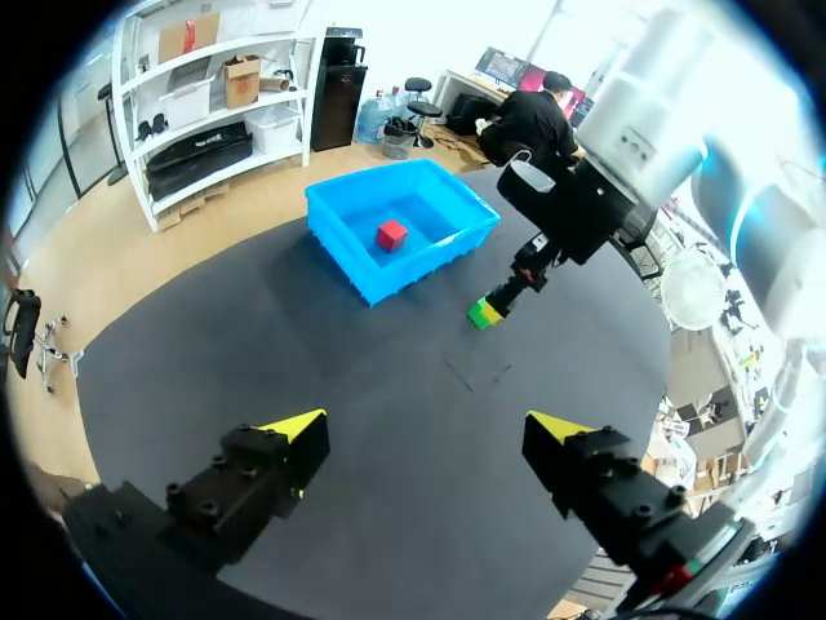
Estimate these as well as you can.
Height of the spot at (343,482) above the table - 0.000 m.
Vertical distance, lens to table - 0.277 m.
